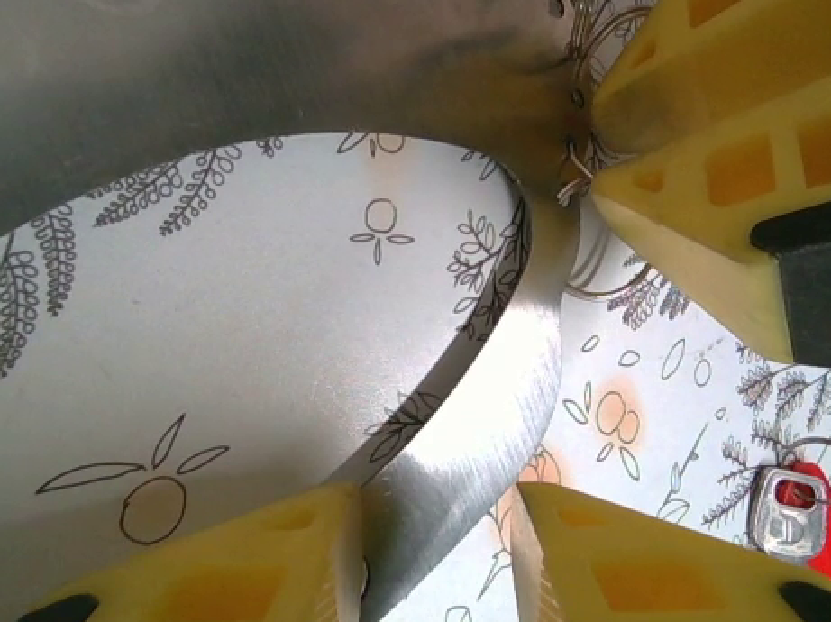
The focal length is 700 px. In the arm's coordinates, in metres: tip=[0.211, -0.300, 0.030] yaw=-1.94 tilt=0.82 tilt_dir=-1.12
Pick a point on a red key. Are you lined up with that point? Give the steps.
Red key: at (817, 529)
Spot straight below the gripper: (377, 494)
Offset right in the image ~ 0.126 m
Offset up in the image ~ -0.026 m
Image right, in the arm's axes = (cos(yaw), sin(yaw)) = (cos(-1.94), sin(-1.94)) = (-0.361, -0.933)
Image up, in the arm's axes = (-sin(yaw), cos(yaw)) = (0.933, -0.361)
Move = offset right * image right + offset up * image up = 0.126 * (-0.361, -0.933) + (-0.026) * (0.933, -0.361) = (-0.070, -0.108) m
Target = tip + move = (0.211, -0.300) + (-0.070, -0.108) = (0.141, -0.408) m
Distance to move = sqrt((-0.070)**2 + (-0.108)**2) = 0.129 m
Lined up (within 0.02 m)? 0.129 >= 0.02, so no
